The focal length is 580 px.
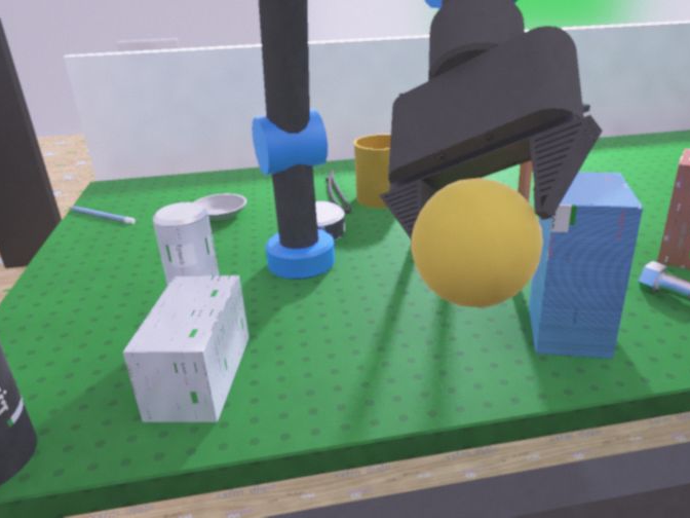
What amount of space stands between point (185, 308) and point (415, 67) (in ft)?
2.681

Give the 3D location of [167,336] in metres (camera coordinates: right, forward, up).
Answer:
(-0.148, 0.492, -0.065)

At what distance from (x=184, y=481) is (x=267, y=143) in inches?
13.96

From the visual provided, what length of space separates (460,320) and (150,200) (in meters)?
0.610

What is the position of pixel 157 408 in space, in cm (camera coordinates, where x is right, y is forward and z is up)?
(-16.0, 50.3, -12.8)

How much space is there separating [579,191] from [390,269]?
0.280 meters

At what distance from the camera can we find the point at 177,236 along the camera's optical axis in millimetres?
570

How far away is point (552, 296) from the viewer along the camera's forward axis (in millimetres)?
529

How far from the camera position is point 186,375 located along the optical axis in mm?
484

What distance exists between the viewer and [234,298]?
0.565 meters

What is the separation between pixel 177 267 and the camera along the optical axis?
1.923 feet

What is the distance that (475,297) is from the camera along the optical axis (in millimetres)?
320

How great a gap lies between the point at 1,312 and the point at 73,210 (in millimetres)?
309

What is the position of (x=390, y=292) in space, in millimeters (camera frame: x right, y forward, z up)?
(55, 683, -40)

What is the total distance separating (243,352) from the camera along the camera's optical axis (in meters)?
0.595

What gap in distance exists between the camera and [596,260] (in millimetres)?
504

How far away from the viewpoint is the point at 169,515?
1483 millimetres

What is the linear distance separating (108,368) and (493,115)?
1.469ft
